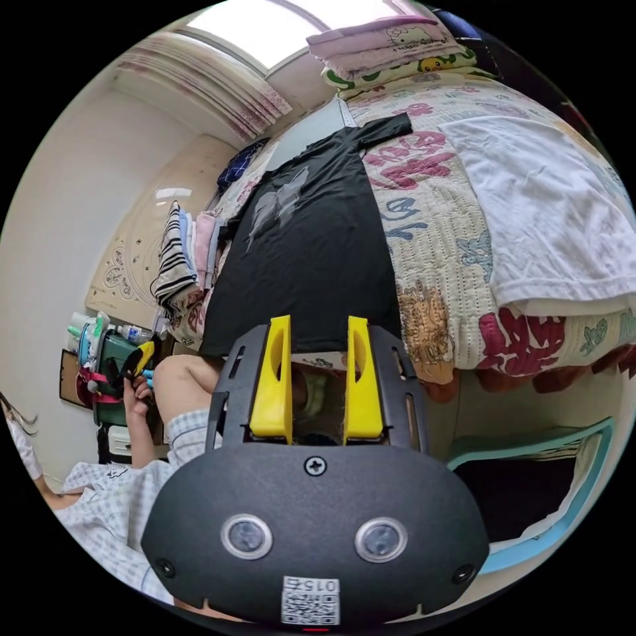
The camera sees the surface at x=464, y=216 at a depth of 18.3 cm.
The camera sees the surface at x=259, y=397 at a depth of 7.0 cm.
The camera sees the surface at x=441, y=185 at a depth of 21.5 cm.
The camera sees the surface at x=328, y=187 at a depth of 34.9 cm.
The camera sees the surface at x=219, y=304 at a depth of 49.4 cm.
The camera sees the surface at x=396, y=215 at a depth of 25.5 cm.
